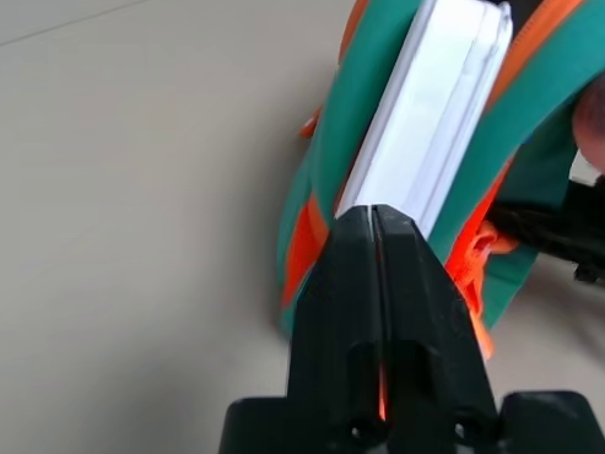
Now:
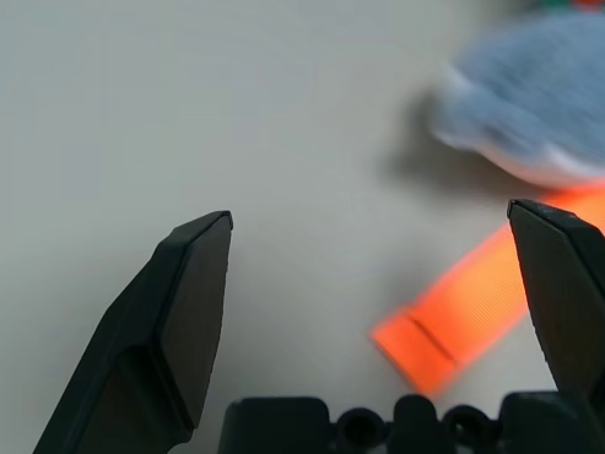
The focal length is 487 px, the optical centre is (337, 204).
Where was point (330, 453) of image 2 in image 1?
on the gripper
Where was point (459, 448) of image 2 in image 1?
on the gripper
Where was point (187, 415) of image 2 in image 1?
on the gripper
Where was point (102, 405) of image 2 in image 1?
on the gripper
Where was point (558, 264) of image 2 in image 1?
on the gripper
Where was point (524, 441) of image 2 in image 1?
on the gripper
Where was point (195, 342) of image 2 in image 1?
on the gripper
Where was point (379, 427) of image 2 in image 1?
on the gripper
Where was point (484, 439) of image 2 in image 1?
on the gripper
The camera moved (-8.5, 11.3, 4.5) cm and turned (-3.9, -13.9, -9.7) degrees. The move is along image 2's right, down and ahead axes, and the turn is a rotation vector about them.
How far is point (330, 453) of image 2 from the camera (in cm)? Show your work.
Same point in image 1: it moves with the camera, so can't triangulate
Depth ≈ 6.0 cm
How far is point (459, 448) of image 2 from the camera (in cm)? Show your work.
Same point in image 1: it moves with the camera, so can't triangulate
Depth ≈ 6.0 cm
